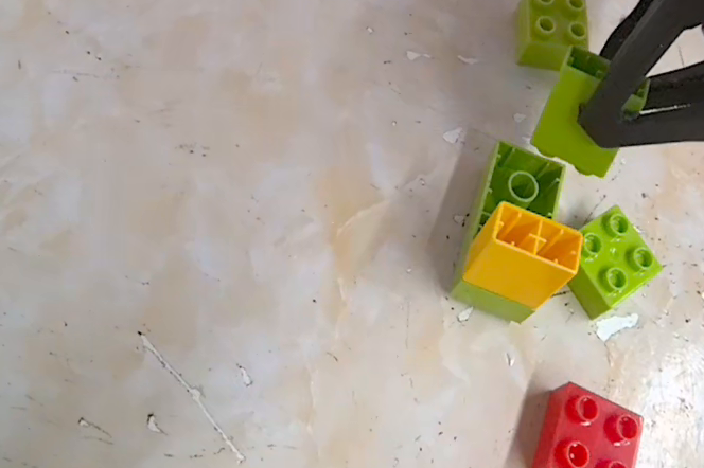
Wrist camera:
[request] Would you say the tall lime-green brick at pixel (x=621, y=266) is wider than 0.02 m? Write 1 for yes and 0 for no.
[reply] 1
[request] Picture-wise, does getting the green brick at pixel (x=564, y=142) to the tall lime-green brick at pixel (x=621, y=266) require moving it down or up?
[reply] down
[request] what sideways direction should the tall lime-green brick at pixel (x=621, y=266) move in to be centred in the image horizontally?
[reply] left
[request] which direction does the green brick at pixel (x=564, y=142) have to move sideways to be centered in the pic?
[reply] left
